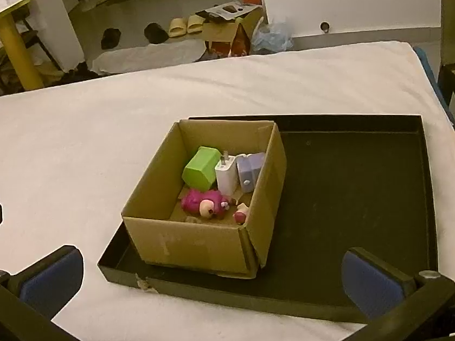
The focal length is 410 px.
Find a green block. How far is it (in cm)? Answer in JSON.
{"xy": [198, 174], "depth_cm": 57.2}
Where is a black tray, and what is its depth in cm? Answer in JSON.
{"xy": [357, 182], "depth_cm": 55.4}
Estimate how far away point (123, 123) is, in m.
0.838
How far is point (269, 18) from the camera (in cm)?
178.0
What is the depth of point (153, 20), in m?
2.547
